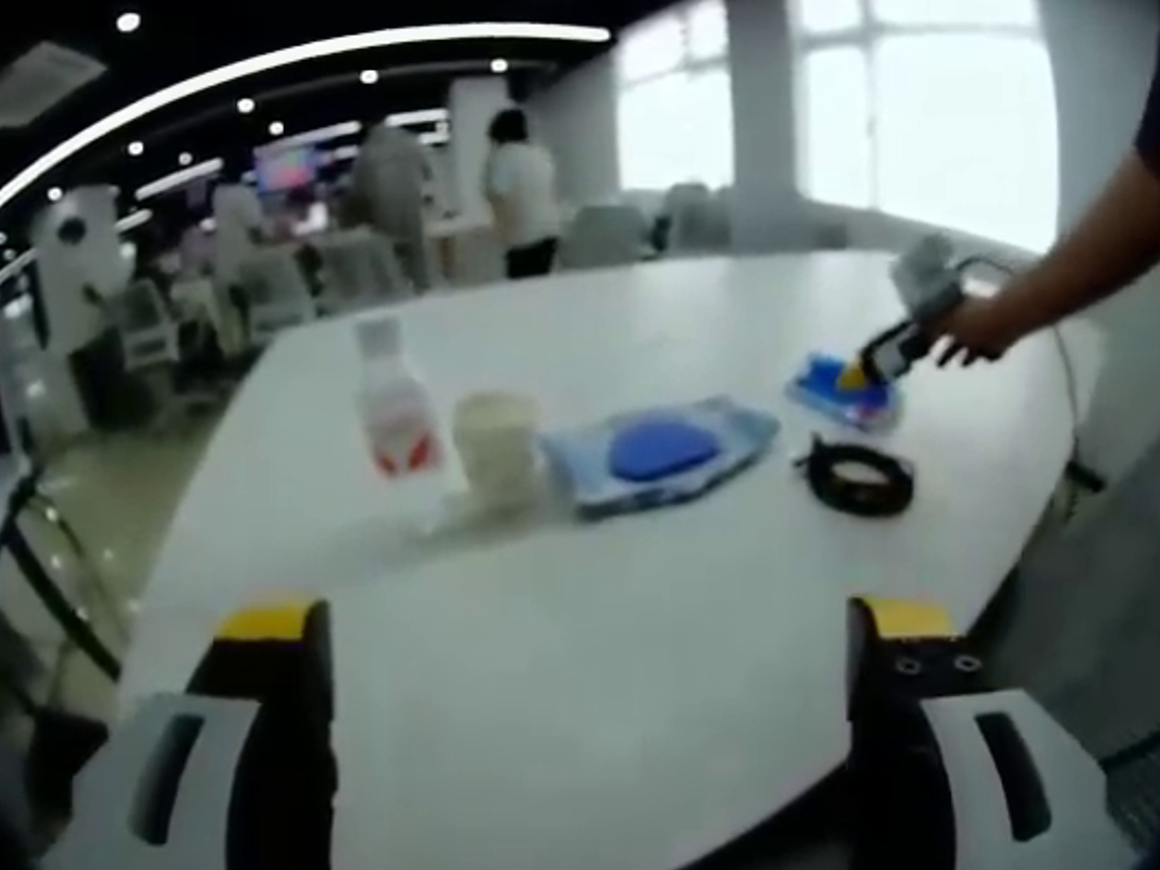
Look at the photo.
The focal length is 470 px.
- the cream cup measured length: 9.9 centimetres
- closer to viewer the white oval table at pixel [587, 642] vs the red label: the white oval table
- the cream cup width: 6.1 centimetres
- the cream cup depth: 33.8 centimetres
